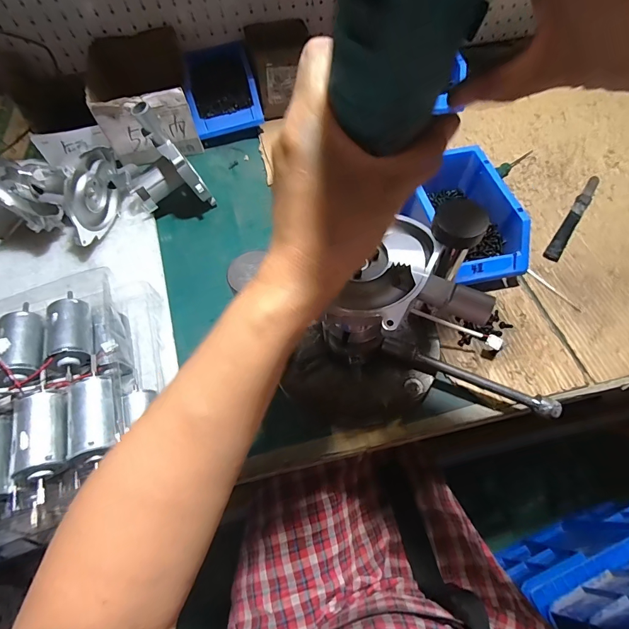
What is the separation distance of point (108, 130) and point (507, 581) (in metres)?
0.859

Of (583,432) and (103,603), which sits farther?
(583,432)

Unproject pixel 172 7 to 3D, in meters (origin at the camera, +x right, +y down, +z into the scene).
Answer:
(-0.237, -0.512, 0.596)

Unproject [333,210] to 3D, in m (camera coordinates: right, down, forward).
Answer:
(0.009, -0.052, 0.183)

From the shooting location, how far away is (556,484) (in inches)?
40.29

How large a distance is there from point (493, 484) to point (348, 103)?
1.165 meters

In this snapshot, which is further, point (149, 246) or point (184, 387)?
point (149, 246)

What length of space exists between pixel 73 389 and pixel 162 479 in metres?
0.213

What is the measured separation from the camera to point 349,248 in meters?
0.190

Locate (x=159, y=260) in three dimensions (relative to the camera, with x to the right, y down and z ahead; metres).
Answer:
(-0.218, -0.077, 0.513)

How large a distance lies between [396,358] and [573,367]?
20.7 centimetres

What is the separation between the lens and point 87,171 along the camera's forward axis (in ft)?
1.570

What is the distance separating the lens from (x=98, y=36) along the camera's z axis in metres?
0.611

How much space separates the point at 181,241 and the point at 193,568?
42.2 cm

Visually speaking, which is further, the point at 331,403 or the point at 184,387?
the point at 331,403

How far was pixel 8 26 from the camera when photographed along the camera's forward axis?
57.3 centimetres

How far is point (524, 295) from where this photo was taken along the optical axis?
1.559 ft

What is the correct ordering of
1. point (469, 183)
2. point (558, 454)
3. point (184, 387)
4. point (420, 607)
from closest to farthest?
point (184, 387) < point (420, 607) < point (469, 183) < point (558, 454)

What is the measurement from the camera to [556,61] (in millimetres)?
154

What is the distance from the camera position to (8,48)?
60.2 centimetres

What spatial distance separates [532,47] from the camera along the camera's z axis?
0.511ft

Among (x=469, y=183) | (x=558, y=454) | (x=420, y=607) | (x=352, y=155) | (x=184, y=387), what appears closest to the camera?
(x=352, y=155)

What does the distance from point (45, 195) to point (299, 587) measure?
1.996 ft
